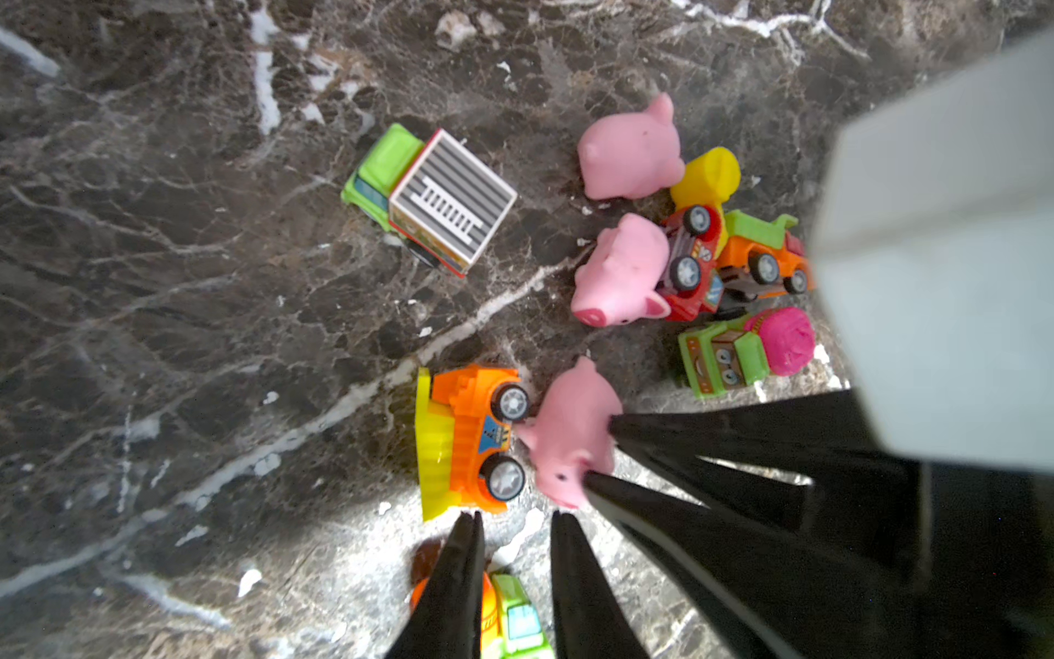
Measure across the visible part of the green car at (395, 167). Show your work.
Physical size ≈ 2.8 cm
Opposite edges: (366, 212), (416, 137)
Size in pixels = √((416 − 366)² + (212 − 137)²) = 90 px
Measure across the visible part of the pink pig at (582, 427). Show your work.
Physical size ≈ 4.2 cm
Opposite edges: (535, 479), (615, 391)
Size in pixels = √((615 − 535)² + (479 − 391)²) = 119 px
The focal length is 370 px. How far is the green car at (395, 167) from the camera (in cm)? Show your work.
Depth = focal length × physical size / size in pixels = 370 × 2.8 / 90 = 11.5 cm
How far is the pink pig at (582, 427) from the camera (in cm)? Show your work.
Depth = focal length × physical size / size in pixels = 370 × 4.2 / 119 = 13.1 cm
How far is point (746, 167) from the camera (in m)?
0.194
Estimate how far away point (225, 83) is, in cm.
12.1
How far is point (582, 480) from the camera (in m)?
0.126
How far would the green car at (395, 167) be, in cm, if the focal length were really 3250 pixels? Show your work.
Depth = focal length × physical size / size in pixels = 3250 × 2.8 / 90 = 101.1 cm
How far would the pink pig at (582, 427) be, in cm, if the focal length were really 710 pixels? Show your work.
Depth = focal length × physical size / size in pixels = 710 × 4.2 / 119 = 25.1 cm
